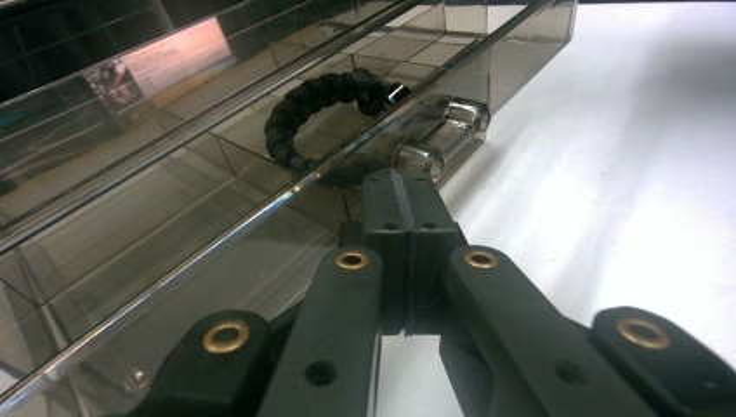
Tell me the distance from the camera to the point at column 724, row 270. Measure in millimetres. Reply in plain English. That's 154mm.
Which has the lower depth value, the point at column 700, row 138 or the point at column 511, row 285? Reply in plain English. The point at column 511, row 285 is closer to the camera.
How distant is the point at column 724, row 270 from the point at column 485, row 304? Measure in millimetres. Reply in plain English. Around 159mm.
Are the camera and the point at column 516, row 124 less than 100mm apart? No.
